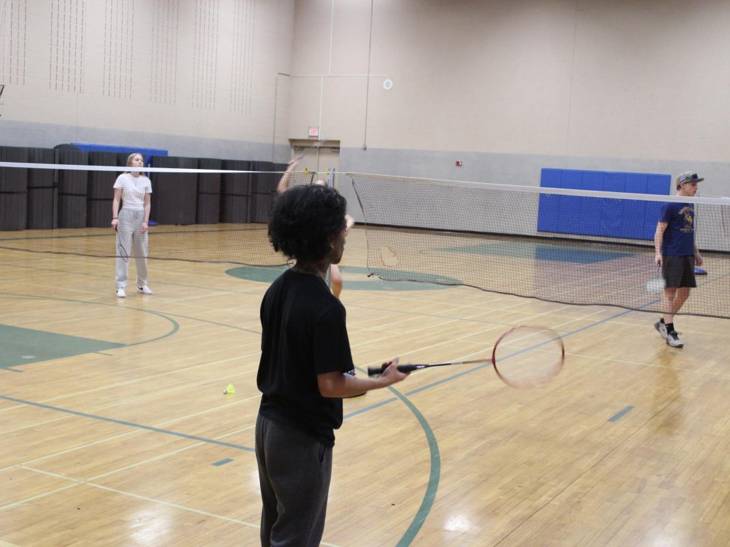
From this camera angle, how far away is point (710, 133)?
23.4 metres

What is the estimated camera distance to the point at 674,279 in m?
10.2

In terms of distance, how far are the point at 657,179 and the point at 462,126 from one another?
645 centimetres

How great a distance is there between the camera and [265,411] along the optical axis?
3.00 metres

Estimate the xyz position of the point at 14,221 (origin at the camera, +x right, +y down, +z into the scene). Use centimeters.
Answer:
(-833, -124, 1954)

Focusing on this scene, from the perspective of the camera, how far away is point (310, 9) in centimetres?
2872

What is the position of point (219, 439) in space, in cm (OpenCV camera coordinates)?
(-104, 119, 588)

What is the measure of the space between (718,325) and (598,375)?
4.54 m

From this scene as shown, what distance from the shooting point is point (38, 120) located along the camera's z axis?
21057 mm

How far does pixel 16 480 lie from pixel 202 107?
22068 mm

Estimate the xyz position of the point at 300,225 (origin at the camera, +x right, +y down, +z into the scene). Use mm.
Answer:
(-229, -169, 2928)

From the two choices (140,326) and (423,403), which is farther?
(140,326)

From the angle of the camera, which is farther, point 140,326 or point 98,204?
point 98,204

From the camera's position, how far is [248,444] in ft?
19.0

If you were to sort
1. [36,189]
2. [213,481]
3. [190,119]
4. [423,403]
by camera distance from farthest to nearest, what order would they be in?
[190,119] → [36,189] → [423,403] → [213,481]

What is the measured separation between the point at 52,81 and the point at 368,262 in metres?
9.98

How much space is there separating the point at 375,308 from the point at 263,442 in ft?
29.7

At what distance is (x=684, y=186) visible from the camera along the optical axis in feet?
32.9

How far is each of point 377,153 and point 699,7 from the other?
35.8ft

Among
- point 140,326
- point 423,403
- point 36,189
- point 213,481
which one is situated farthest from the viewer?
point 36,189

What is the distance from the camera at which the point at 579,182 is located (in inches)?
980

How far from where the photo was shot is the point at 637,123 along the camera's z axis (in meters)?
24.3

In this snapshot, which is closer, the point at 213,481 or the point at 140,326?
the point at 213,481
